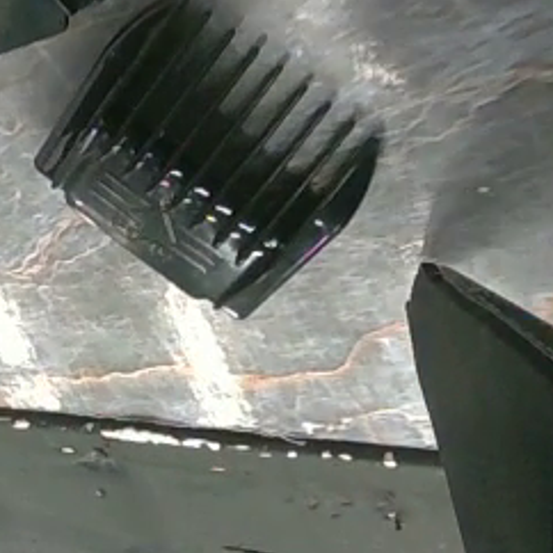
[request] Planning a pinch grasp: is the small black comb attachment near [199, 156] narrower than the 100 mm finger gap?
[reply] yes
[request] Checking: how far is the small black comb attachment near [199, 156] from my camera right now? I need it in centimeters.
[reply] 15.1 cm
